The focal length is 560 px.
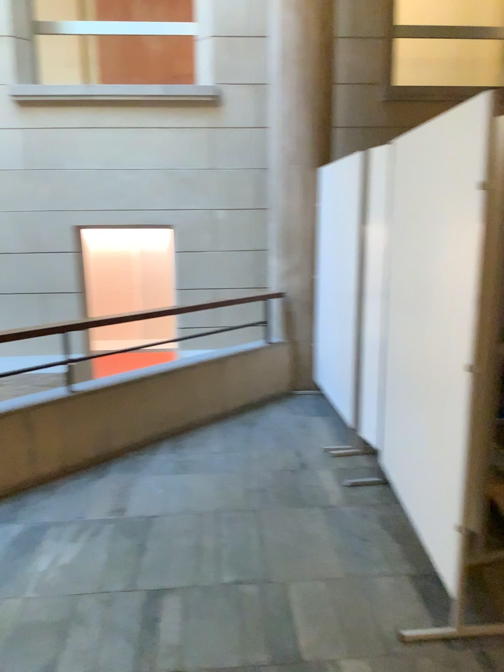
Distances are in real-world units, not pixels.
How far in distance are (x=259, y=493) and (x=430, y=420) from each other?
1326 mm

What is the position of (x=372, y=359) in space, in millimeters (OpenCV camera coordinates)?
(692, 176, 3170)

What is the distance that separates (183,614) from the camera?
87.5 inches

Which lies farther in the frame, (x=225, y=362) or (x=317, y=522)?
(x=225, y=362)

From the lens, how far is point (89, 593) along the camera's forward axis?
2.35 metres

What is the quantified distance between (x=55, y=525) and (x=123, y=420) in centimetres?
104

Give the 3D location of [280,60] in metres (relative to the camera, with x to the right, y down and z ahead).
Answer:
(0.24, -2.14, 4.46)

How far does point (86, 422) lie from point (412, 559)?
2.14 meters

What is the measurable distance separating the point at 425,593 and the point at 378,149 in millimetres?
2123

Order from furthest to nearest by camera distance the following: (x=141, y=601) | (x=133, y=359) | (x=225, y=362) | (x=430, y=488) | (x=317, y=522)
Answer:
(x=225, y=362) → (x=133, y=359) → (x=317, y=522) → (x=141, y=601) → (x=430, y=488)

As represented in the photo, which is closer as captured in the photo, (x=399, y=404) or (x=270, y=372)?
(x=399, y=404)

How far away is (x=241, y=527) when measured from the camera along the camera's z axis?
2.81m

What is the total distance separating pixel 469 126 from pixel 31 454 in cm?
294

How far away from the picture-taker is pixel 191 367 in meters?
4.27

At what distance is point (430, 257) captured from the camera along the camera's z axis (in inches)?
84.6

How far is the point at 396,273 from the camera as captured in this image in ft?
8.61

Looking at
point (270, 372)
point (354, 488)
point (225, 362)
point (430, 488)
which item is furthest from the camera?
point (270, 372)

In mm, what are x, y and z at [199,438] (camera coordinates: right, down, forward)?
(-368, 785, 3990)

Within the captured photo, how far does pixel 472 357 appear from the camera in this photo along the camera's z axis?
7.80 feet

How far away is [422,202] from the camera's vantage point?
7.34ft

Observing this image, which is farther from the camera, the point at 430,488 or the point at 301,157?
the point at 301,157

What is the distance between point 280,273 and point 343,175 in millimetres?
1321

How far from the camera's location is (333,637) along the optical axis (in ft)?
6.88
